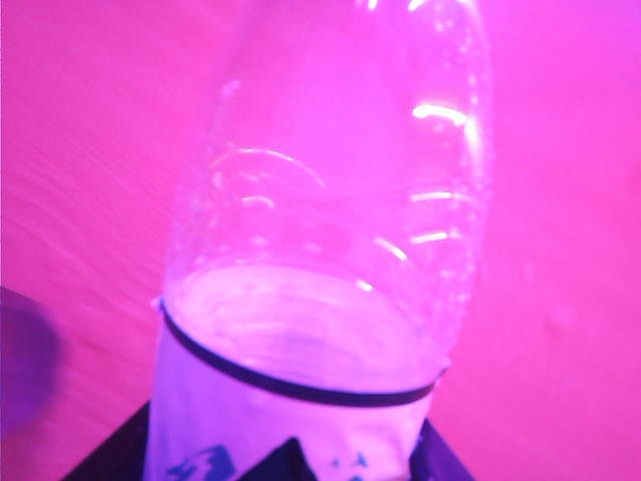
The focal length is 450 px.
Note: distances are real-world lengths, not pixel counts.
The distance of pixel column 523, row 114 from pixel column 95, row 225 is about 0.21 meters.
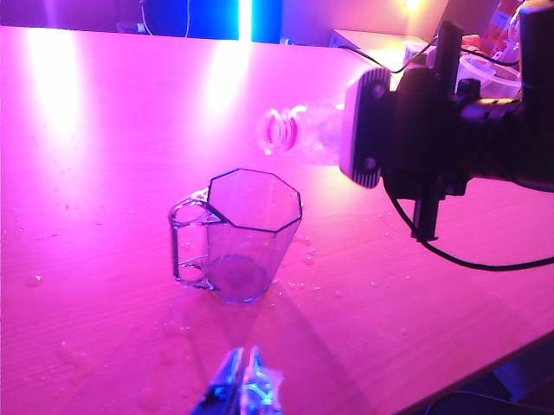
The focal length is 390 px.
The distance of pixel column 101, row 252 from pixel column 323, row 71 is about 0.66 meters.
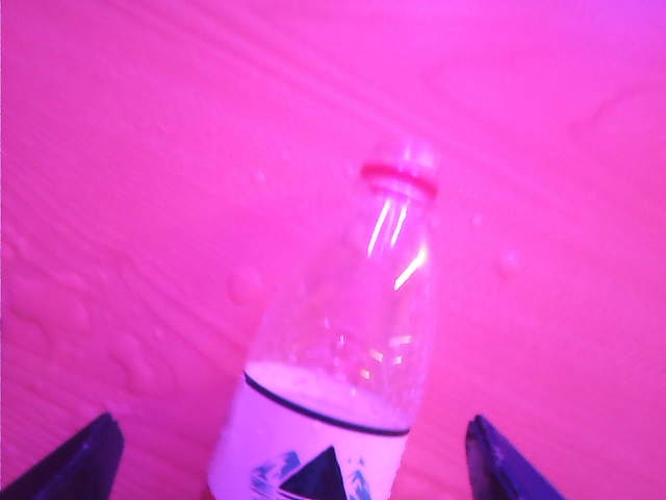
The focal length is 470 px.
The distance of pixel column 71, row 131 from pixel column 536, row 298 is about 0.23 meters.
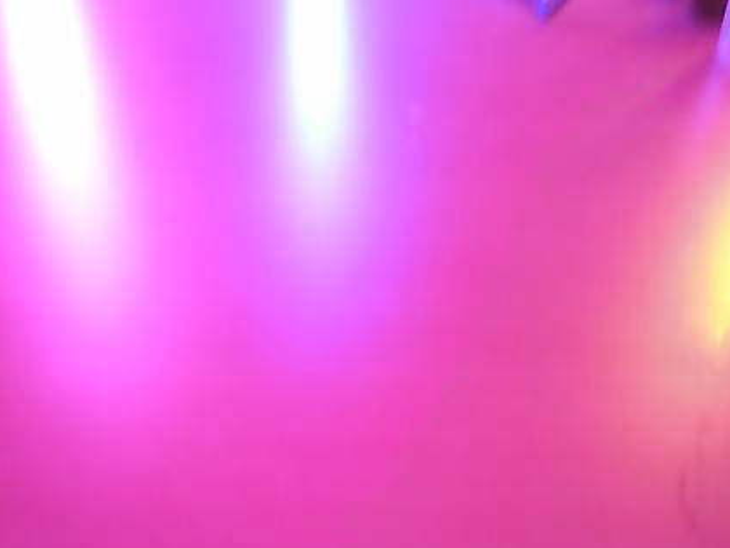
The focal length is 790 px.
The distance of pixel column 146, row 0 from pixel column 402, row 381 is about 0.52 meters.
